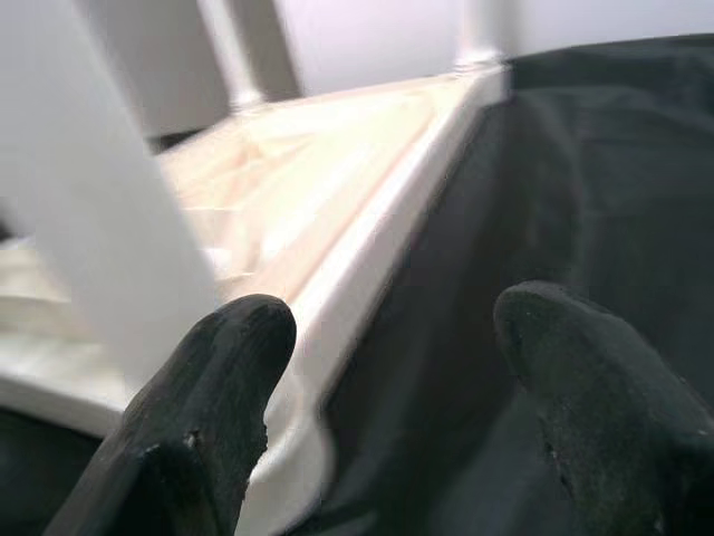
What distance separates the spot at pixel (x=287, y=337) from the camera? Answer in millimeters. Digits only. 99
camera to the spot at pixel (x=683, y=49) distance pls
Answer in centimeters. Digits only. 45.0
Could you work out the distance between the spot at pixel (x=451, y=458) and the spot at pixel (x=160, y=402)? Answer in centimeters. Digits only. 13.6
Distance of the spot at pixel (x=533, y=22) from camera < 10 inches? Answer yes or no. No
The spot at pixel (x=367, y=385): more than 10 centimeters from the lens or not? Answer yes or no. Yes
